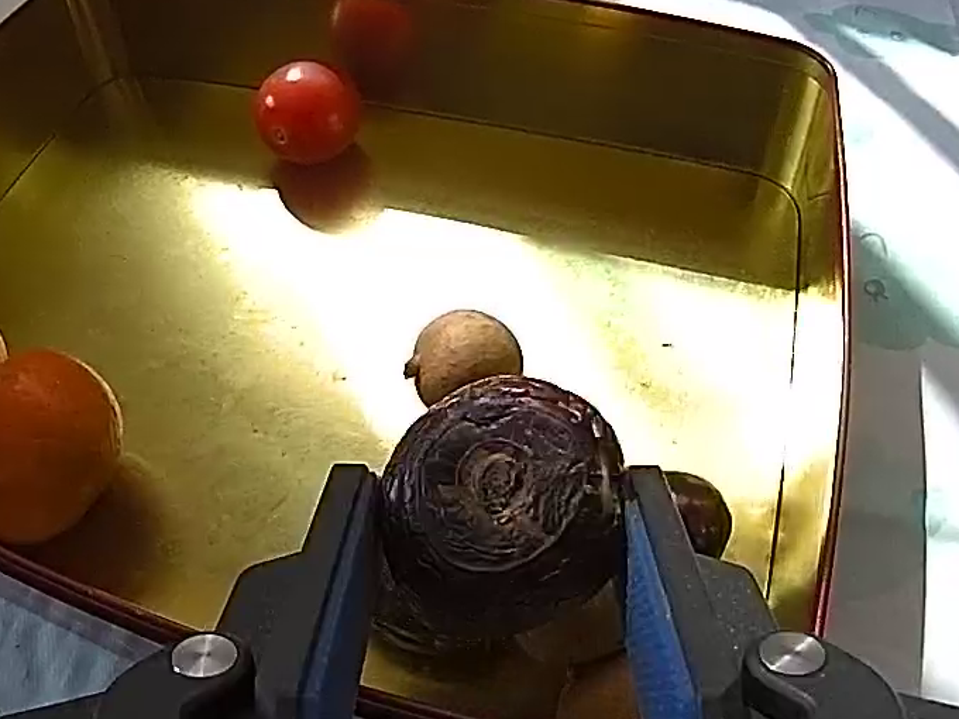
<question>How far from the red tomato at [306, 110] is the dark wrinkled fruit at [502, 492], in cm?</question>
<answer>15.3cm</answer>
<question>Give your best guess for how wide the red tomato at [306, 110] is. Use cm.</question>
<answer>3.0cm</answer>
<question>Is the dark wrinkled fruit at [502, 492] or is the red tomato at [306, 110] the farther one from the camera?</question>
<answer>the red tomato</answer>
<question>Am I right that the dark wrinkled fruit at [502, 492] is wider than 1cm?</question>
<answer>yes</answer>
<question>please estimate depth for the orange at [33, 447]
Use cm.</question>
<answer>15.0cm</answer>
